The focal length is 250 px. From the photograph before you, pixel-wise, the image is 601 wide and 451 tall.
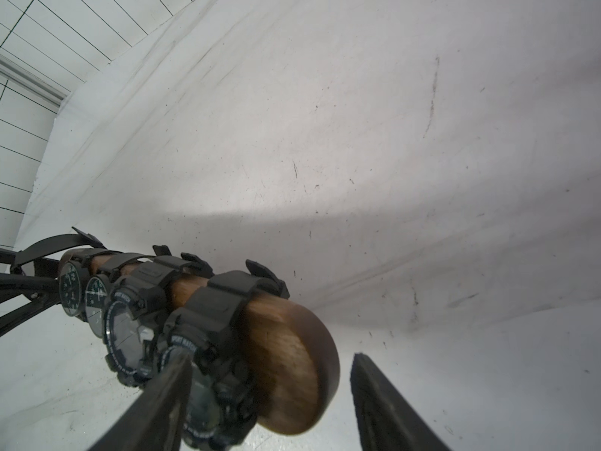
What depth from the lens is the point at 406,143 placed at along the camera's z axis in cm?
22.6

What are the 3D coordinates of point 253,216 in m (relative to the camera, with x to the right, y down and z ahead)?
(-0.051, -0.009, 0.262)

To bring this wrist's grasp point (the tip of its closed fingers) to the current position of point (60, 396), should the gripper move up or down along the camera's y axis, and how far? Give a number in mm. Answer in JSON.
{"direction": "down", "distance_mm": 195}

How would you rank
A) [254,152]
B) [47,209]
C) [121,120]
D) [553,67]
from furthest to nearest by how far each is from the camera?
[47,209]
[121,120]
[254,152]
[553,67]

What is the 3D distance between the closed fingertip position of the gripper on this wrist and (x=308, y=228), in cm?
14.9

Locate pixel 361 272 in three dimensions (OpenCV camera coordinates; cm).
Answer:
(4.7, 3.4, 20.6)

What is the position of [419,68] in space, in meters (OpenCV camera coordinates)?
(0.105, -0.132, 0.242)

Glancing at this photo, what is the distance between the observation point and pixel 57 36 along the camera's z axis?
51.5 cm

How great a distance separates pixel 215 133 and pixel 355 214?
21.7 centimetres

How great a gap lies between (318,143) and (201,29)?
1.076 feet

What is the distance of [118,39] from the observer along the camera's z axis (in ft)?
1.748

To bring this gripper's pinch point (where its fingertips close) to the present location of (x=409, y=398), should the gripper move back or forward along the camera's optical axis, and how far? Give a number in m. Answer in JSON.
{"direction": "forward", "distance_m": 0.085}

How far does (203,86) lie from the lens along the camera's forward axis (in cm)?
36.2

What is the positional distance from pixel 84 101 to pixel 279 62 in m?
0.589

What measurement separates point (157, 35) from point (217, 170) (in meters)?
0.390

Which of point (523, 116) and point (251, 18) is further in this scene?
point (251, 18)

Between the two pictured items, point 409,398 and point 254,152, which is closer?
point 409,398

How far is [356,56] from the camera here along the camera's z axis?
269 millimetres

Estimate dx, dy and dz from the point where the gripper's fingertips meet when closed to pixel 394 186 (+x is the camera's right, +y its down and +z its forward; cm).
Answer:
(8.6, -8.0, 12.3)

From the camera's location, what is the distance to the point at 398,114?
0.776ft

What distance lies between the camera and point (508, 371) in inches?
6.47

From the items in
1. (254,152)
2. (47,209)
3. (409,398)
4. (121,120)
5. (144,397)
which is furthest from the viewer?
(47,209)

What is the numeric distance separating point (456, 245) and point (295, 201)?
132mm

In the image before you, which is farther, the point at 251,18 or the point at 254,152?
the point at 251,18

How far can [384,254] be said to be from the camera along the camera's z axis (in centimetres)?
20.4

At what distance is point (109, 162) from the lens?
44.7 centimetres

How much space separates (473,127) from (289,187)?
0.505 feet
